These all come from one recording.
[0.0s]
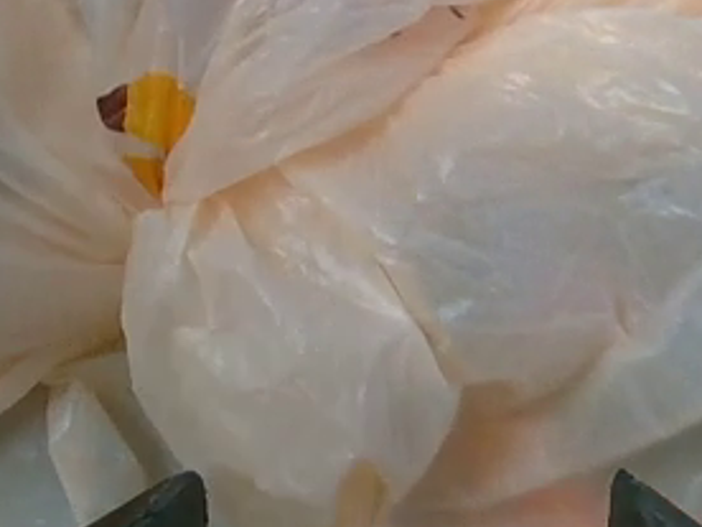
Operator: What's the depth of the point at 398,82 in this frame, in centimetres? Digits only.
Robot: 14.6
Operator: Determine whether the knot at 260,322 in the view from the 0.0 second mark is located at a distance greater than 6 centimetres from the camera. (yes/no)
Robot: yes
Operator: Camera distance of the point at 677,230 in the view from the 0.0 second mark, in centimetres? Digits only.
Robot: 14.0
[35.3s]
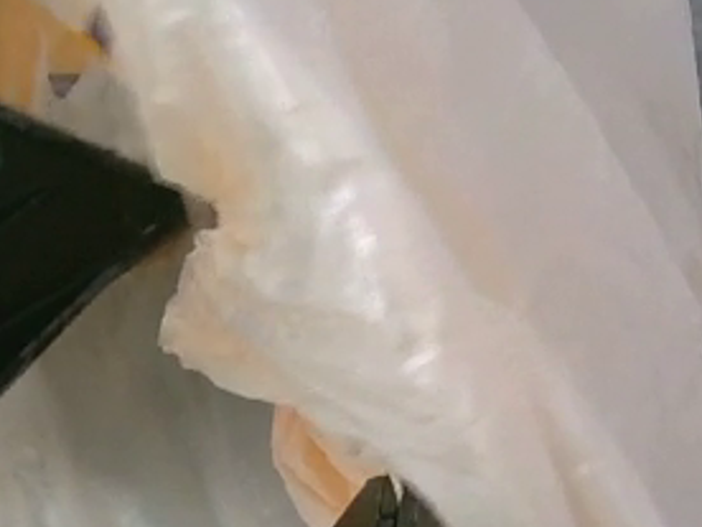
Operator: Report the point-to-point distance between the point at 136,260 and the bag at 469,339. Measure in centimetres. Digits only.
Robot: 11.5
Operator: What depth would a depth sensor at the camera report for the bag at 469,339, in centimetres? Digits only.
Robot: 12.1
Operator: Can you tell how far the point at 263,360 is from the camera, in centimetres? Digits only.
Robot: 14.5
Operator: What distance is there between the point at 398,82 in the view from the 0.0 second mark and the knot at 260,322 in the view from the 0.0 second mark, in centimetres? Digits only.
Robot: 3.9
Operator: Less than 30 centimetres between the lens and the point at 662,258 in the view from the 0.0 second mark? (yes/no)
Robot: yes
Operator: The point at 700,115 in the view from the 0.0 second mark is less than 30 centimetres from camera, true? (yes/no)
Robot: yes
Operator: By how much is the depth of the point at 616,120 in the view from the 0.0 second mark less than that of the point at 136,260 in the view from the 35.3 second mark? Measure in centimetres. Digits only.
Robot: 8.0
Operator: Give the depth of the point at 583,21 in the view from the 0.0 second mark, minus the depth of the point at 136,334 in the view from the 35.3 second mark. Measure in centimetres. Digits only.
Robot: -10.1
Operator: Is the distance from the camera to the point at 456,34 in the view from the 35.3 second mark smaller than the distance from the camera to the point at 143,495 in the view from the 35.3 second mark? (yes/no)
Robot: yes
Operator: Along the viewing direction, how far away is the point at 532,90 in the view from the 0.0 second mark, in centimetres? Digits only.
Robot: 14.2
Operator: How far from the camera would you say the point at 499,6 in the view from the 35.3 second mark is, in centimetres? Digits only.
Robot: 14.7
